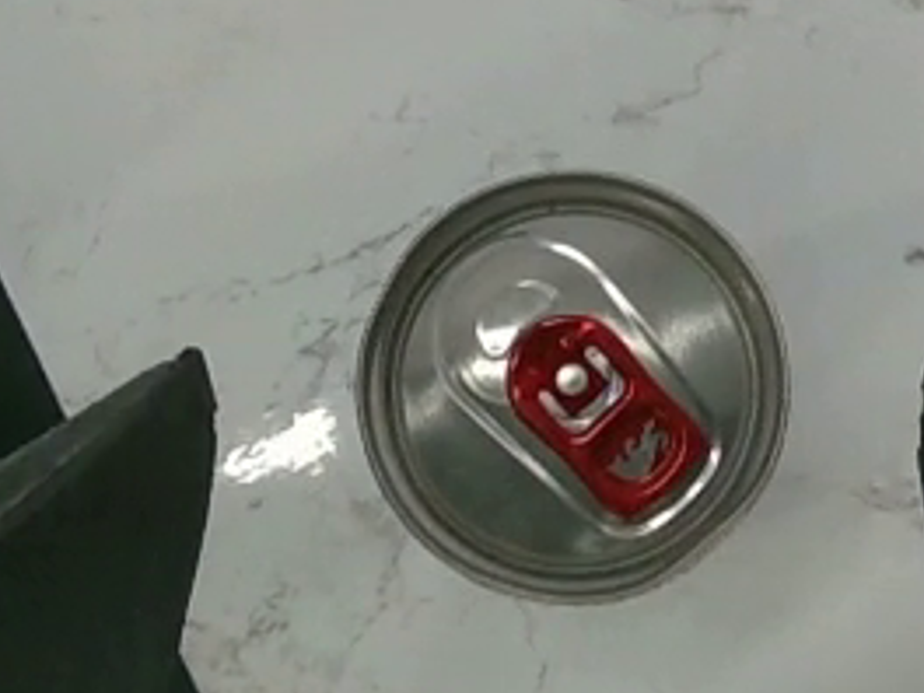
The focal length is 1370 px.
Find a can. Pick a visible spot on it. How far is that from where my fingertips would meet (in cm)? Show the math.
Where the fingertips would meet: pixel (564, 398), depth ≈ 14.9 cm
Can: pixel (568, 376), depth ≈ 16.5 cm
Forward = object depth - fingertip depth = 16.5 - 14.9 = 1.6 cm
Right of the fingertips ≈ 0.0 cm
Down from the fingertips ≈ 0.0 cm
Straight-line distance = √(forward² + right² + down²) = √(1.6² + 0.0² + 0.0²) = 1.6 cm
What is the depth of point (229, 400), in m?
0.30
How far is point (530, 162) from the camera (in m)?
0.31
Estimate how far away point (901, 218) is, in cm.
30.1
